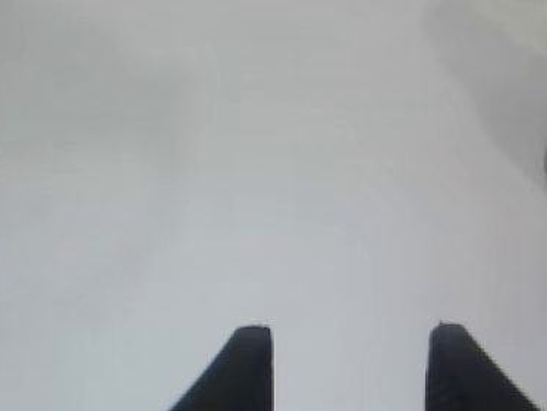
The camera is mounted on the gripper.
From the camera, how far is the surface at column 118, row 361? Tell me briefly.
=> Roughly 44.3 centimetres from the viewpoint.
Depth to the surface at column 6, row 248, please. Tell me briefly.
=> Around 46.7 centimetres.
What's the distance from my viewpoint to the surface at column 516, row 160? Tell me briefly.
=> I'd say 40.9 centimetres.
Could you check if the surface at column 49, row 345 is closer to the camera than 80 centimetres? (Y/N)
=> Y
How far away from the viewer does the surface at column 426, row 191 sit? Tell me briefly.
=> I'd say 41.8 centimetres.
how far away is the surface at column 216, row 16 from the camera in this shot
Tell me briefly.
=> Somewhere near 45.9 centimetres.
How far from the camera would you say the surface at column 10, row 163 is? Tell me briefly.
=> It's 47.4 centimetres away.
